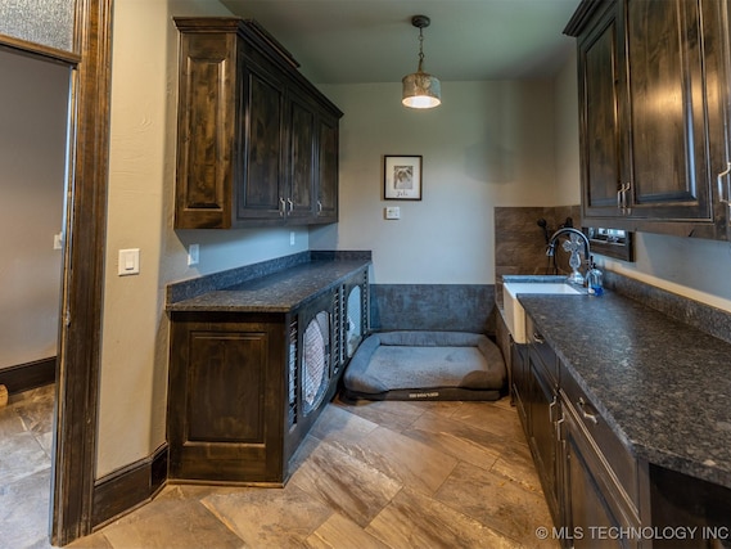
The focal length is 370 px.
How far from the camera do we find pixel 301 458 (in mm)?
2084

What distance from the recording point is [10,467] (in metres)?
1.91

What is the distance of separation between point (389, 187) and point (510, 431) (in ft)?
8.07

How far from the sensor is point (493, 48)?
3.00 metres

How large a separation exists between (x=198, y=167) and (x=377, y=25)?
1721 millimetres

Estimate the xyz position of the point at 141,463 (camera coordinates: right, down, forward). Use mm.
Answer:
(-1055, 890, 1726)

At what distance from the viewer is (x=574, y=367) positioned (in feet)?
3.66

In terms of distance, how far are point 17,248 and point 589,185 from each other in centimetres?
391

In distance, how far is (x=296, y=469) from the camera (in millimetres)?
1984

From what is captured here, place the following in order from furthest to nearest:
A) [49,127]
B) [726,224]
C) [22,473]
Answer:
[49,127]
[22,473]
[726,224]

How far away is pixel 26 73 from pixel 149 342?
2.58 metres

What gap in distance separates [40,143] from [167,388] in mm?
2402

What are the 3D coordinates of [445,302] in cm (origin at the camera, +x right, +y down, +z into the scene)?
(81, 29, 379)

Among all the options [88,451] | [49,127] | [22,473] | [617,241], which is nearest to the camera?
[88,451]

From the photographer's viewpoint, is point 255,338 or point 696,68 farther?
point 255,338

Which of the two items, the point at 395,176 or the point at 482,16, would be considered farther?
the point at 395,176

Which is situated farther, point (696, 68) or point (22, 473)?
point (22, 473)

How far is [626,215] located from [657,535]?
47.4 inches

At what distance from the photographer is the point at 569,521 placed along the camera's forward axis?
1.30 metres

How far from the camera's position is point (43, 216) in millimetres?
2878

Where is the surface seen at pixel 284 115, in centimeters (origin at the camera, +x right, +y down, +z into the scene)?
(-55, -108, 251)

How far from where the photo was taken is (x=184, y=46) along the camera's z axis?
1.90 metres

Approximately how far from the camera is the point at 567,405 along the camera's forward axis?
4.25ft
